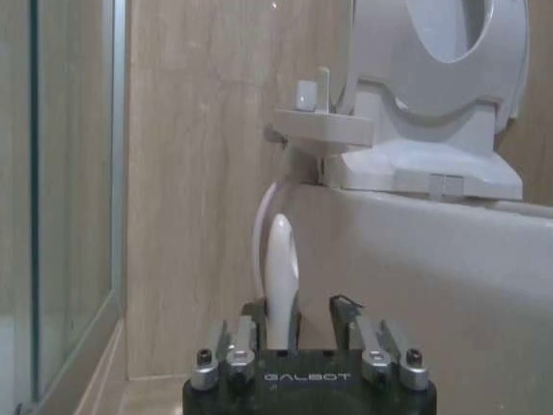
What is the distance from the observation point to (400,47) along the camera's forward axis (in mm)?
547

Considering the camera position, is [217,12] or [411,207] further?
[217,12]

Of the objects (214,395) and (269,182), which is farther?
(269,182)

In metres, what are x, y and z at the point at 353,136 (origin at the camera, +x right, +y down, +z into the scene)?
(0.090, -0.062, 0.363)

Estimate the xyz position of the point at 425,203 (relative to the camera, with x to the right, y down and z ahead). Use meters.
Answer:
(0.180, -0.004, 0.371)

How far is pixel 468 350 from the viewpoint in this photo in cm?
31.0

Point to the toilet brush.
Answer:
[281, 273]

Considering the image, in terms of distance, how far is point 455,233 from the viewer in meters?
0.324

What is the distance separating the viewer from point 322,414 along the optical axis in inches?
4.08

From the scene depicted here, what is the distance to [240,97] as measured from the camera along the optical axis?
0.848 meters

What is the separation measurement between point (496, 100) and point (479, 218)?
1.366ft

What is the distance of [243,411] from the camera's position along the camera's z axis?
105 millimetres

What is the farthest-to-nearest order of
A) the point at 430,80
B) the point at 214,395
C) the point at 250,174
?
the point at 250,174
the point at 430,80
the point at 214,395

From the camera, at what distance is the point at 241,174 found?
86.4 cm

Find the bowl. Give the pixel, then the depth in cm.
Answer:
[477,298], 30.1 cm

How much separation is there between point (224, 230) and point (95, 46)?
443 millimetres

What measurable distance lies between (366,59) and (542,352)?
1.345 ft

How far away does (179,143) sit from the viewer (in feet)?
2.696

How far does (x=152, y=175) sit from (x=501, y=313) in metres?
0.760
